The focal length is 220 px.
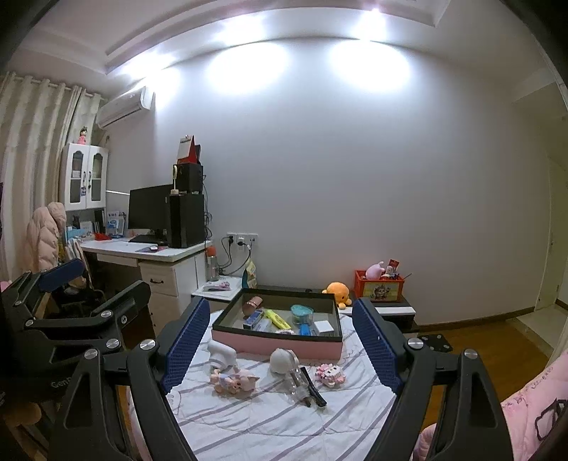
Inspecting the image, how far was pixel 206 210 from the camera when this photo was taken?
5.402 ft

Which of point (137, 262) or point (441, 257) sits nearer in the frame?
point (137, 262)

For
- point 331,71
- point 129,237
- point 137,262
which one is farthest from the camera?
point 129,237

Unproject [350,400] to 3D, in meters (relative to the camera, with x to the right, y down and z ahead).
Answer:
(0.120, 0.263, 0.282)

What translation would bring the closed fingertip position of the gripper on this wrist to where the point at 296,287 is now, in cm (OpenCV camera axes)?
(12.6, 29.9, 150.3)

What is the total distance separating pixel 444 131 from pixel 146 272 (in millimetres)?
2469

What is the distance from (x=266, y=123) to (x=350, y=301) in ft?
4.569

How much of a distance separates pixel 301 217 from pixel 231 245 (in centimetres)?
56.8

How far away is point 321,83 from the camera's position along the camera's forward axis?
1.352 m

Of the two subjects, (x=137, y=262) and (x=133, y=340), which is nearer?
(x=137, y=262)

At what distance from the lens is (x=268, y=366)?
1.266 feet

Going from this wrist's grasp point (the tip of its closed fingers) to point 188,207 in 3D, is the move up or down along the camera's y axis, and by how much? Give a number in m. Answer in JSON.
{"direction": "up", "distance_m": 0.275}

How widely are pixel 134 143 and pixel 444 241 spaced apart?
3.003 metres

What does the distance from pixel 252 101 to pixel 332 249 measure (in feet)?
4.294

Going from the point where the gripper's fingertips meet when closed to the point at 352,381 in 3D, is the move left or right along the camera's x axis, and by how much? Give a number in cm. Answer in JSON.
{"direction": "right", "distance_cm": 13.3}

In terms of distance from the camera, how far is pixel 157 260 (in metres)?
1.200

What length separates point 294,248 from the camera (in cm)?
158.9

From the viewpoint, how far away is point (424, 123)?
126.0 cm

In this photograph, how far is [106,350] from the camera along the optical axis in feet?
0.221

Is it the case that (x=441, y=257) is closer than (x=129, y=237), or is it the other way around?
(x=441, y=257)

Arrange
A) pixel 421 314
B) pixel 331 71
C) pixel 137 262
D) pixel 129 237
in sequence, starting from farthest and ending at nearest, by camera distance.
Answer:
pixel 129 237
pixel 421 314
pixel 331 71
pixel 137 262

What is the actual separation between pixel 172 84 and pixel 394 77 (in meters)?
2.039

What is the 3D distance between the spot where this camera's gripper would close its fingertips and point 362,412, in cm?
29.2

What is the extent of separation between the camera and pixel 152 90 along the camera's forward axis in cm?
155.5

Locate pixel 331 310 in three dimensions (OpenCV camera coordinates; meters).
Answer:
(0.153, 0.197, 0.609)

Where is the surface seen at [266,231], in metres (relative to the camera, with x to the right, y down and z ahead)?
(-0.095, -0.083, 1.604)

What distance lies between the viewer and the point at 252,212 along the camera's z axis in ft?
5.249
